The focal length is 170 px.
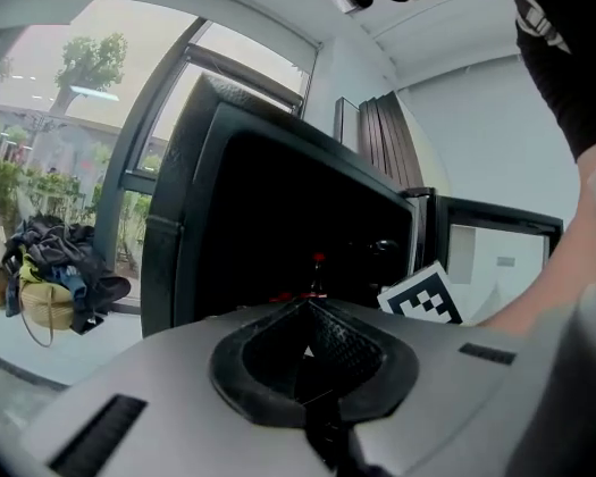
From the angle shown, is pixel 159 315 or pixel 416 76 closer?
pixel 159 315

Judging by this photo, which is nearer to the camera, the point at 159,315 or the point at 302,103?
the point at 159,315

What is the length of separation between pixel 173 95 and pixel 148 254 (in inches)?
42.99

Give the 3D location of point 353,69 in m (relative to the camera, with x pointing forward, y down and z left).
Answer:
(0.906, -1.289, -0.424)

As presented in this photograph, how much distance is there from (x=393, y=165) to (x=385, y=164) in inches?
1.80

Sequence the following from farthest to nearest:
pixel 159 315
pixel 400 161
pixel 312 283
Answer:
pixel 400 161 > pixel 312 283 > pixel 159 315

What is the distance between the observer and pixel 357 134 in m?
0.84

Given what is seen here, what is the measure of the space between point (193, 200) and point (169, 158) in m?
0.03

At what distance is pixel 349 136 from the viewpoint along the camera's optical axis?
31.93 inches

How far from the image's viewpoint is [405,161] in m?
0.59

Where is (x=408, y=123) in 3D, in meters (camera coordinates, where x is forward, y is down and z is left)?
(0.603, -0.530, -0.519)

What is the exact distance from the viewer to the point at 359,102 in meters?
0.94

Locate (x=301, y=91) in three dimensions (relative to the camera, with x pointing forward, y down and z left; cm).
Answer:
(99.8, -108.8, -1.6)

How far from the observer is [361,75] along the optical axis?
3.157 ft

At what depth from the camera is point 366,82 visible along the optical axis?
3.264ft

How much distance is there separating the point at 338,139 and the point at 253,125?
85.6 centimetres

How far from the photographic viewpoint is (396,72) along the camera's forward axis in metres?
1.18

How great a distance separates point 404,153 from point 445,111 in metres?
1.27

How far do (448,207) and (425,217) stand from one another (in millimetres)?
46

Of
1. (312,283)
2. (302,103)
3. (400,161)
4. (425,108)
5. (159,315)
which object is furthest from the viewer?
(425,108)

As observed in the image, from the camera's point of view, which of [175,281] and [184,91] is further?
[184,91]

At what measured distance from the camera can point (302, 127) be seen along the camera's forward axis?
5.19 inches

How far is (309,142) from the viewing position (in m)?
0.14
